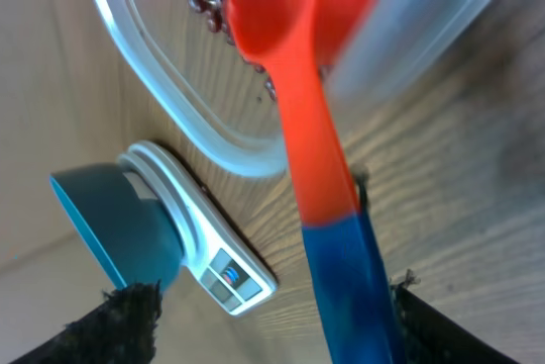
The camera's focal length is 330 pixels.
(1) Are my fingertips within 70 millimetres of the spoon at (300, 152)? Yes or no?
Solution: yes
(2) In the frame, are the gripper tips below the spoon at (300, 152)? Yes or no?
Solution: yes
